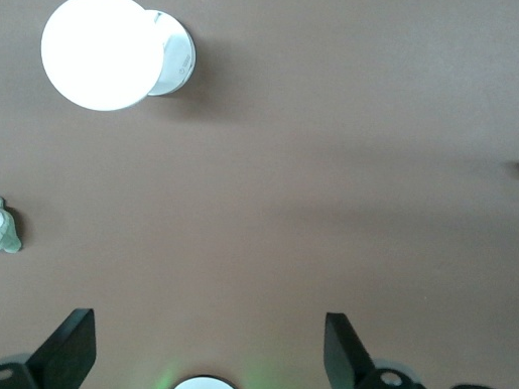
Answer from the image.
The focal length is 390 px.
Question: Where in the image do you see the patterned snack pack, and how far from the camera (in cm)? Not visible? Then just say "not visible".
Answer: not visible

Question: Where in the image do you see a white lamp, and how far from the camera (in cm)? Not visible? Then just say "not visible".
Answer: (x=116, y=51), 37.9 cm

